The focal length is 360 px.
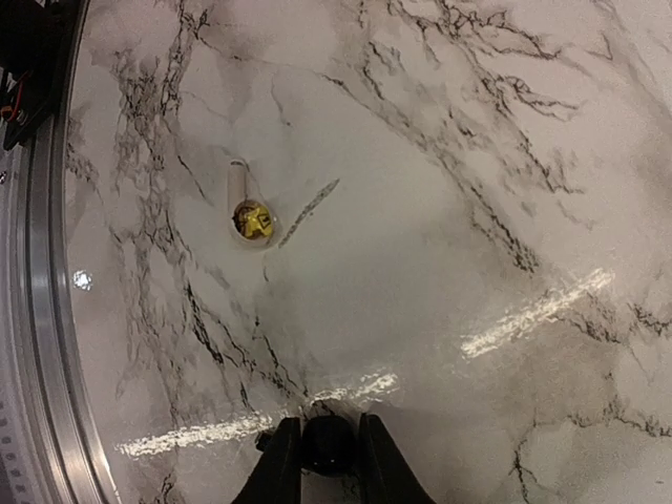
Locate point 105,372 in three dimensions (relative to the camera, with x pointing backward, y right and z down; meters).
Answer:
(-0.126, -0.092, 0.051)

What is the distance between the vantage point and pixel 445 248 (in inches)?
4.01

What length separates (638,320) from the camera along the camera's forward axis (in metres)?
0.080

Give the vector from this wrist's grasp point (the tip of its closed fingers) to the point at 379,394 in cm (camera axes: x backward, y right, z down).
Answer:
(-0.4, 1.4, -1.0)

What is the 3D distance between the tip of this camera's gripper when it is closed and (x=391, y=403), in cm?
1.9

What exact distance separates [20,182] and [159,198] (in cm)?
15.3

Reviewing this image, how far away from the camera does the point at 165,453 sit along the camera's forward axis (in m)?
0.111

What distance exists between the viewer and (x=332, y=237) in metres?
0.112

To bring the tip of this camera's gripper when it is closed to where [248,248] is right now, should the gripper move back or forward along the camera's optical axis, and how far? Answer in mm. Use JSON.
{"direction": "forward", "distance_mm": 25}

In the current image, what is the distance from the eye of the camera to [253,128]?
130 millimetres

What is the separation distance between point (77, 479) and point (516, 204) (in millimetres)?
220

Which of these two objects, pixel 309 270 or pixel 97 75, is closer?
pixel 309 270

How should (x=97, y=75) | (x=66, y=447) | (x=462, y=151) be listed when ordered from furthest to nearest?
(x=97, y=75), (x=66, y=447), (x=462, y=151)

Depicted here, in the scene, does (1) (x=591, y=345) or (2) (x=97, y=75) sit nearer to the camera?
(1) (x=591, y=345)

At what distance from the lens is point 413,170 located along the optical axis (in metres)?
0.110

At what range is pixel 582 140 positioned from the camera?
0.096 meters

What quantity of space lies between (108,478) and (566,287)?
0.190 m

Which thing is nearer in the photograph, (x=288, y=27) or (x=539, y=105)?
(x=539, y=105)

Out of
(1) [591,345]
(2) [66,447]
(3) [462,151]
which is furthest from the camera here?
(2) [66,447]

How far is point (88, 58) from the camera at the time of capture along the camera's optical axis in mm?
190

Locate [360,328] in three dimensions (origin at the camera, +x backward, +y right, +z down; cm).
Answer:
(-10.3, 1.0, 2.3)

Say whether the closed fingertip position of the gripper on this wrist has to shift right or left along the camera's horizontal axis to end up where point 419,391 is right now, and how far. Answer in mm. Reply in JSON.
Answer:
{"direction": "right", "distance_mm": 25}

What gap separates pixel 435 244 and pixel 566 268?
1.62 inches

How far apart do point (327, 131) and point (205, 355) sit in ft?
0.286

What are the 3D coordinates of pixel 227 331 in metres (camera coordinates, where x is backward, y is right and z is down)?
(-0.114, -0.033, 0.027)

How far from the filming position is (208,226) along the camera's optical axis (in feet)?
0.411

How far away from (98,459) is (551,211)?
7.93 inches
